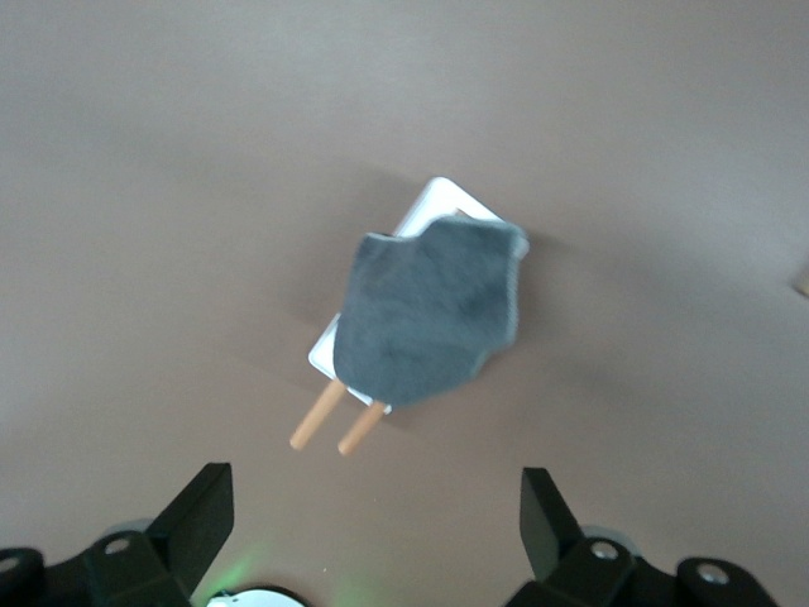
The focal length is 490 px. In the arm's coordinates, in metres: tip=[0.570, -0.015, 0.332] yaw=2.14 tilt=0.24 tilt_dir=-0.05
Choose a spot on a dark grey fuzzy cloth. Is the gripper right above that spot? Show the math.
Dark grey fuzzy cloth: pixel (431, 297)
Going straight down, the gripper lands at: (432, 317)
Gap right in the picture ≈ -0.001 m
Gap up in the picture ≈ 0.015 m
Picture right, in the arm's axes = (cos(yaw), sin(yaw)) = (cos(2.14), sin(2.14)) = (-0.539, 0.842)
Picture up, in the arm's axes = (-sin(yaw), cos(yaw)) = (-0.842, -0.539)
Move = gap right × picture right + gap up × picture up = -0.001 × (-0.539, 0.842) + 0.015 × (-0.842, -0.539) = (-0.012, -0.009) m
New position = tip + move = (0.570, -0.015) + (-0.012, -0.009) = (0.558, -0.024) m
Length of the move = √((-0.012)² + (-0.009)²) = 0.015 m
Lined up (within 0.02 m)? 0.015 < 0.02, so yes
